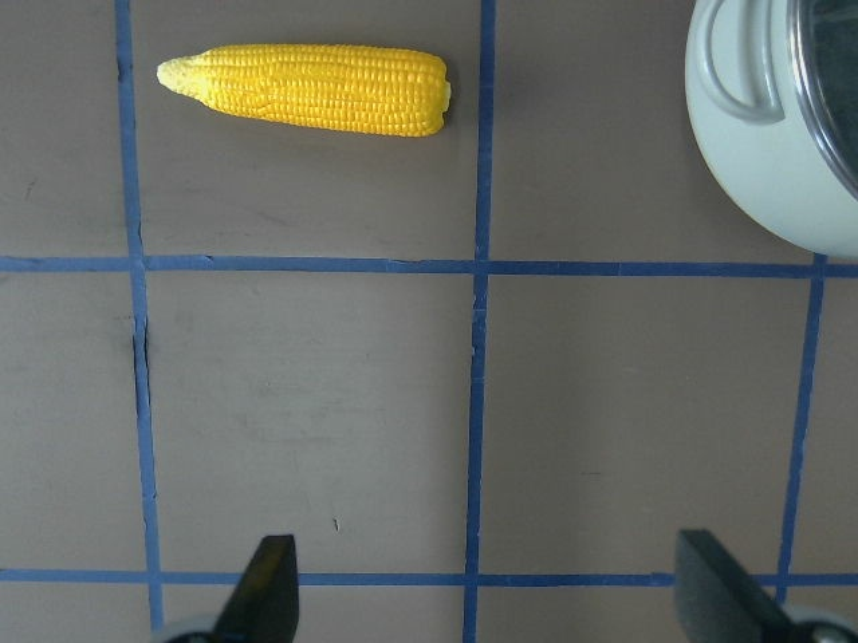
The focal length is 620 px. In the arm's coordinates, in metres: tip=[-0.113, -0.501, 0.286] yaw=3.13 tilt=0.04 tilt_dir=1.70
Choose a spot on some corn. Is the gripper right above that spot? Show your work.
Corn: pixel (307, 89)
Spot straight below the gripper: (448, 346)
Error right in the image: about -0.086 m
Error up in the image: about 0.167 m
Image right, in the arm's axes = (cos(yaw), sin(yaw)) = (cos(3.13), sin(3.13)) = (-1.000, 0.012)
Image up, in the arm's axes = (-sin(yaw), cos(yaw)) = (-0.012, -1.000)
Move = error right * image right + error up * image up = -0.086 * (-1.000, 0.012) + 0.167 * (-0.012, -1.000) = (0.084, -0.168) m
New position = tip + move = (-0.113, -0.501) + (0.084, -0.168) = (-0.029, -0.669) m
Length of the move = sqrt(0.084^2 + (-0.168)^2) = 0.188 m
Lined up (within 0.02 m)? 0.188 >= 0.02, so no
